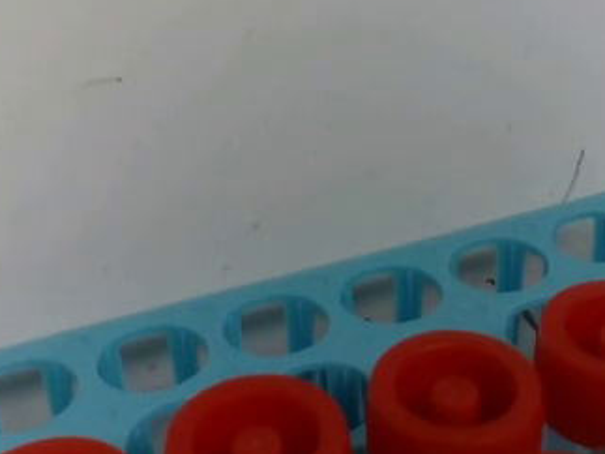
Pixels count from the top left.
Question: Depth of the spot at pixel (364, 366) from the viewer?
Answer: approximately 267 millimeters

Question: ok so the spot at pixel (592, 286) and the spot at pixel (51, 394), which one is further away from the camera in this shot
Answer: the spot at pixel (51, 394)

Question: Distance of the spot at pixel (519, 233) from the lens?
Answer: approximately 319 millimeters

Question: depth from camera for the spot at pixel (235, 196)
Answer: approximately 341 millimeters

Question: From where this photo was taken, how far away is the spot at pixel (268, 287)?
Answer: approximately 307 millimeters

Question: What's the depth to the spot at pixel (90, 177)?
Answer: approximately 320 millimeters

